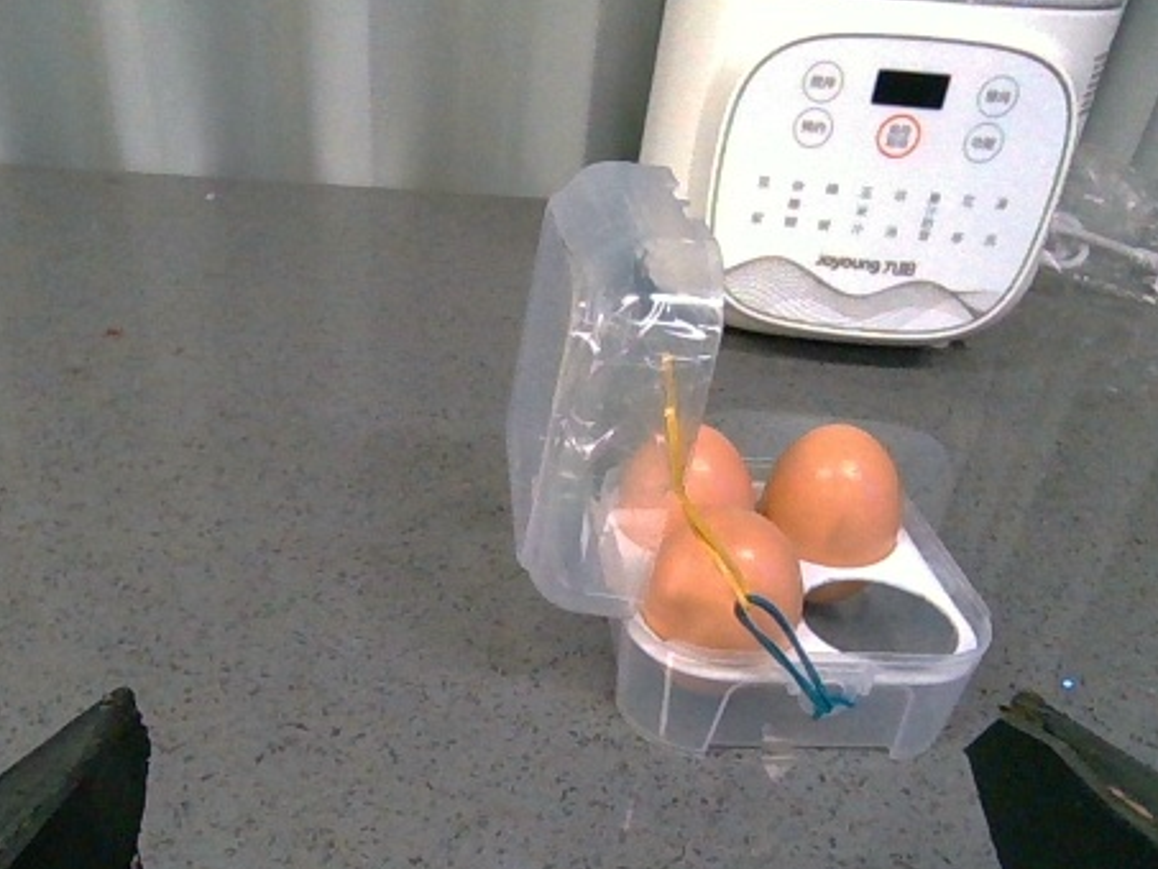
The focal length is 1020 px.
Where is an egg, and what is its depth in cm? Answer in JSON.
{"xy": [688, 601], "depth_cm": 26.0}
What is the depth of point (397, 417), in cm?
43.8
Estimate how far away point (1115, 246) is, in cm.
65.2
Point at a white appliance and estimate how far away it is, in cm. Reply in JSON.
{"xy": [883, 54], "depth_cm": 43.3}
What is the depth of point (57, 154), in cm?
74.1
